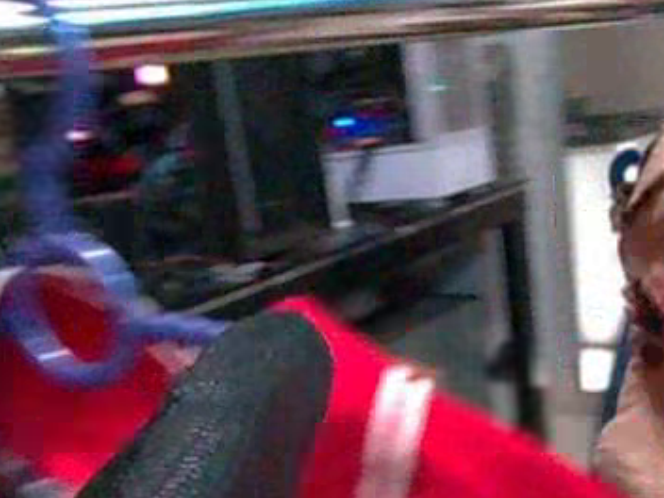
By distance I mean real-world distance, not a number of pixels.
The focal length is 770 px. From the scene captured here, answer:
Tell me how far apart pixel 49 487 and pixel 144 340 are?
0.063 meters

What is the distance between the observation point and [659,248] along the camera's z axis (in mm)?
263

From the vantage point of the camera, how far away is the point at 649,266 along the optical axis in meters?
0.267

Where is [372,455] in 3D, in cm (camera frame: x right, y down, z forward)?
(0.9, 4.9, 17.8)

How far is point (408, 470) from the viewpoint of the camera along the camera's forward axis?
6.92 inches

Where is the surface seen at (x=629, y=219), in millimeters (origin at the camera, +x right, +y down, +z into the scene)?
(111, -11, 277)

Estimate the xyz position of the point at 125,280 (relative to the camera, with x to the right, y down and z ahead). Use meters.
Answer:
(-0.056, 0.009, 0.217)

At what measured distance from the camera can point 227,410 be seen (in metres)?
0.074

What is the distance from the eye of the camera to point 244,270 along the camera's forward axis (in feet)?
3.161

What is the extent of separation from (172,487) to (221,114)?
3.030 feet

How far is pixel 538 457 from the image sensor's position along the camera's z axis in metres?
0.162

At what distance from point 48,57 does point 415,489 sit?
5.73 inches

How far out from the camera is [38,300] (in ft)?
0.770

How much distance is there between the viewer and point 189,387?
0.077 m

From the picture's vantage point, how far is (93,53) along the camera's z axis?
0.728 ft
